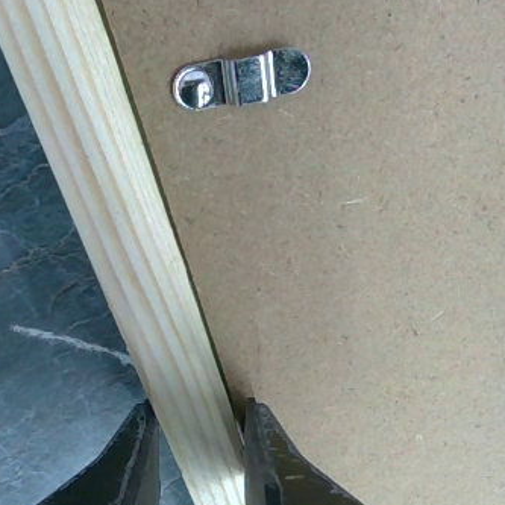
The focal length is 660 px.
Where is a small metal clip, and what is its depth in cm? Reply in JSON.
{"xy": [217, 82], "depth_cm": 11.7}
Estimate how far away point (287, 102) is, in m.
0.123
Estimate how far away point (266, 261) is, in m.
0.140
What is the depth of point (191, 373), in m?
0.141
